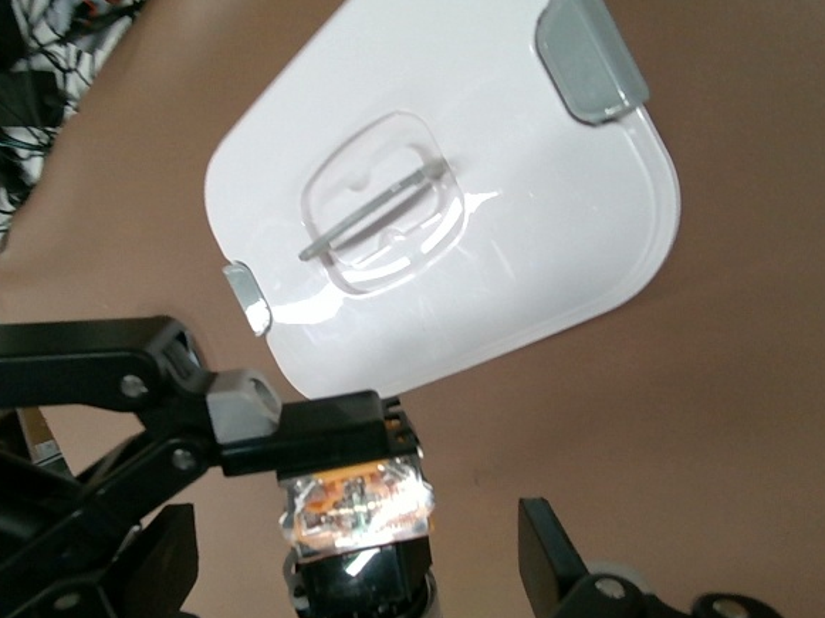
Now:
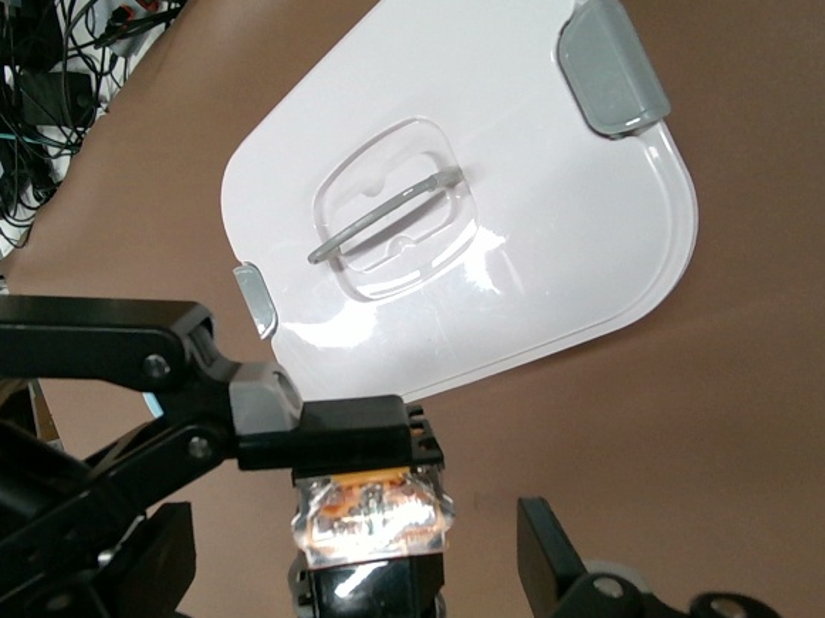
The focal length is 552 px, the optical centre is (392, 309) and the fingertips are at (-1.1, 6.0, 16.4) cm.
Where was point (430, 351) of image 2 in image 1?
[425, 340]
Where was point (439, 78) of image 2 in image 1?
[419, 71]
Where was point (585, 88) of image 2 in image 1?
[565, 77]
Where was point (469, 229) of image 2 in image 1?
[457, 219]
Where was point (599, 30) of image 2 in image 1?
[577, 19]
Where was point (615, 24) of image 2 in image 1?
[592, 12]
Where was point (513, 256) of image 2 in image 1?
[501, 244]
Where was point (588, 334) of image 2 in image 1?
[580, 315]
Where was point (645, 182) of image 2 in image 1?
[627, 166]
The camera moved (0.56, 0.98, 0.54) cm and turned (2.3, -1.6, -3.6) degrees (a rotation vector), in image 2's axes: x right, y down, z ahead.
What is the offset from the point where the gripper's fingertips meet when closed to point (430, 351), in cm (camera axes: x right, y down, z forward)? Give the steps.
Same point in image 1: (425, 340)
Lens distortion: small
With the camera's turn undone = (425, 340) rotated by (-2.3, 1.6, 3.6) degrees = (438, 365)
Disparity in y = 365 - 351 = 14 px
Pixels from centre = 365 - 309 = 56 px
Depth = (focal length * move down - pixels from centre * move ahead) / disparity = (552 * 0.98 - 56 * 0.54) / 14 = (540.96 - 30.24) / 14 = 510.72 / 14 = 36.5 cm
Right of the camera = (x - centre x) * depth / focal length = (430 - 392) * 36.5 / 552 = 2.5 cm
Down from the camera = (y - centre y) * depth / focal length = (351 - 309) * 36.5 / 552 = 2.8 cm
From the fingertips = (right, down, depth) - fingertips = (2.5, 2.8, 36.5) - (-1.1, 6.0, 16.4) = (3.6, -3.2, 20.1) cm
Is that point where the fingertips would close? no
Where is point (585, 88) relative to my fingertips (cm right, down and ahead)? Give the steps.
Same point in image 1: (565, 77)
Lens distortion: small
With the camera's turn undone = (565, 77) rotated by (-2.3, 1.6, 3.6) degrees = (593, 112)
Disparity in y = 112 - 88 = 24 px
Pixels from centre = 112 - 309 = -197 px
Depth = (focal length * move down - pixels from centre * move ahead) / disparity = (552 * 0.98 - (-197) * 0.54) / 24 = (540.96 - (-106.38)) / 24 = 647.34 / 24 = 27.0 cm
Right of the camera ~ 9.6 cm
Down from the camera ~ -10.9 cm
From the fingertips = (right, down, depth) - fingertips = (9.6, -10.9, 27.0) - (-1.1, 6.0, 16.4) = (10.7, -16.9, 10.6) cm
Is that point where the fingertips would close? no
